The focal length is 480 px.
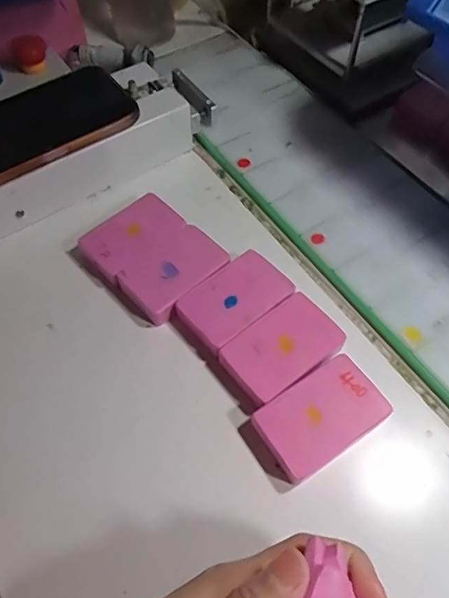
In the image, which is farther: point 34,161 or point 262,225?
point 262,225

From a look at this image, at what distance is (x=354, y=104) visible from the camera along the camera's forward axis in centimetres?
44.1

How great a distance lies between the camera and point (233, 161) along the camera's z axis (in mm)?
398

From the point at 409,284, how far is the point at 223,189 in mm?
163

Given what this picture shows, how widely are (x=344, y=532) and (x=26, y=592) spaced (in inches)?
22.50

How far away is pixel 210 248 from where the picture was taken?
33.8cm

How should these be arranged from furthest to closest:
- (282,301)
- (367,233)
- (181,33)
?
(181,33), (367,233), (282,301)

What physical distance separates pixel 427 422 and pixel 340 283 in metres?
0.428

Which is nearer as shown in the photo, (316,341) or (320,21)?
(316,341)

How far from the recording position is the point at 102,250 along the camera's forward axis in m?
0.340

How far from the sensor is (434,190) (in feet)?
1.306

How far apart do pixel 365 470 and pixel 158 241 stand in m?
0.530

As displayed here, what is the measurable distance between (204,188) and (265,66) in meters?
0.169

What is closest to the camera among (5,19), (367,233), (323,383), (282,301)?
(323,383)

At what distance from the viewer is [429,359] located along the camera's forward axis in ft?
0.992

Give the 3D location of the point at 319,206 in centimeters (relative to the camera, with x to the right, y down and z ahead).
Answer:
(7.3, -7.1, 37.3)

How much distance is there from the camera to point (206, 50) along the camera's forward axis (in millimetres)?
502

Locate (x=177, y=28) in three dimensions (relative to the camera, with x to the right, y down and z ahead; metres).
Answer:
(-0.052, -0.295, 0.528)

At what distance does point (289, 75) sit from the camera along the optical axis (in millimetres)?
462

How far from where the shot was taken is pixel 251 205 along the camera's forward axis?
38.3cm

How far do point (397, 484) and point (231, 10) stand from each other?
0.654 metres

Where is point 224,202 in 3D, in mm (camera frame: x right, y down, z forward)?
(0, -77, 387)
